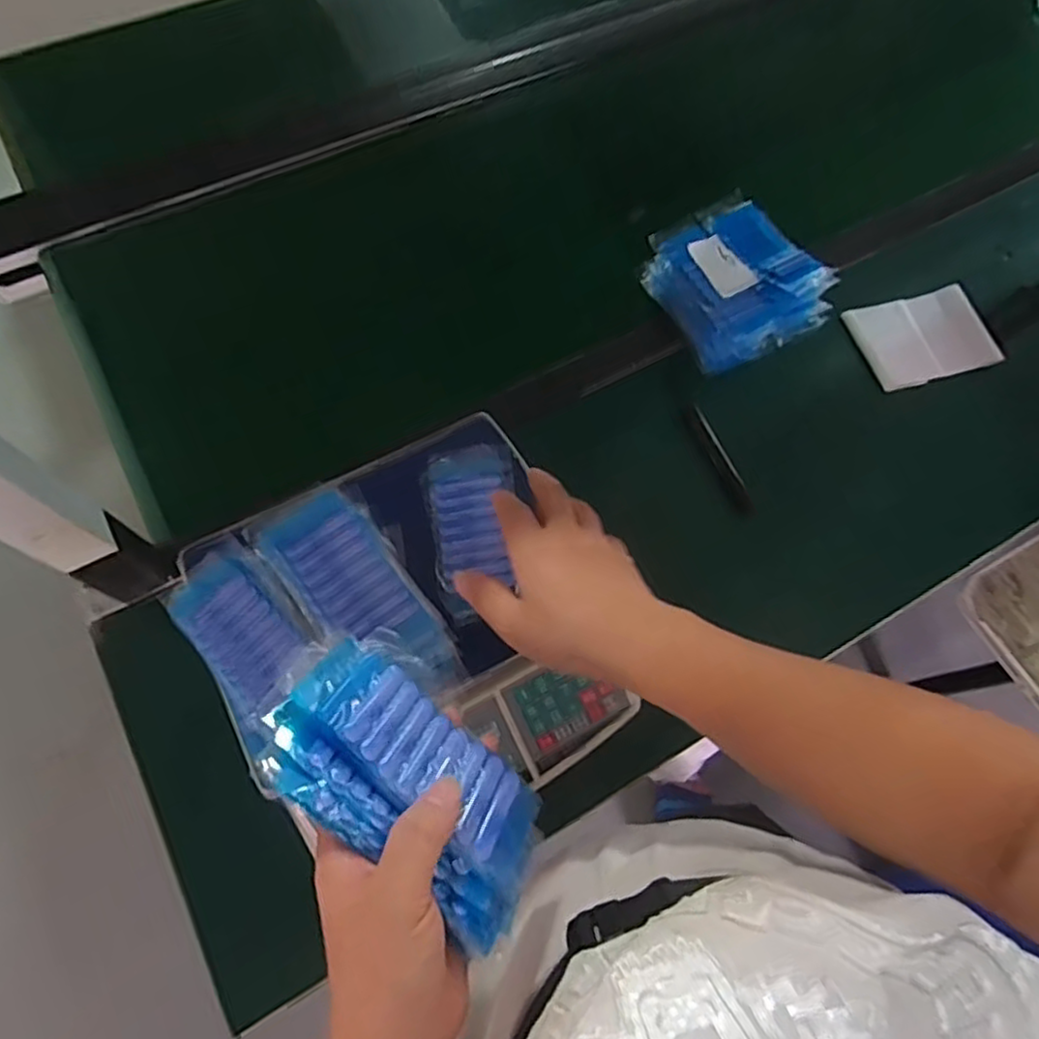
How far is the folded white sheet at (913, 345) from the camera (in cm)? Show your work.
Edges: (861, 354), (985, 324)
True size ≈ 14.1 cm
Apparent size = √((985 − 861)² + (354 − 324)²) = 128 px
Focal length ≈ 670 px
Distance = focal length × true size ÷ apparent size = 670 × 14.1 ÷ 128 = 73.8 cm
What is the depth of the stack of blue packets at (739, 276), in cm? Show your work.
Edges: (688, 344), (832, 269)
True size ≈ 17.6 cm
Apparent size = √((832 − 688)² + (344 − 269)²) = 162 px
Distance = focal length × true size ÷ apparent size = 670 × 17.6 ÷ 162 = 72.8 cm
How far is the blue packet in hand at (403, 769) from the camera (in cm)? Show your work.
Edges: (314, 664), (528, 861)
True size ≈ 14.2 cm
Apparent size = √((528 − 314)² + (861 − 664)²) = 291 px
Distance = focal length × true size ÷ apparent size = 670 × 14.2 ÷ 291 = 32.7 cm
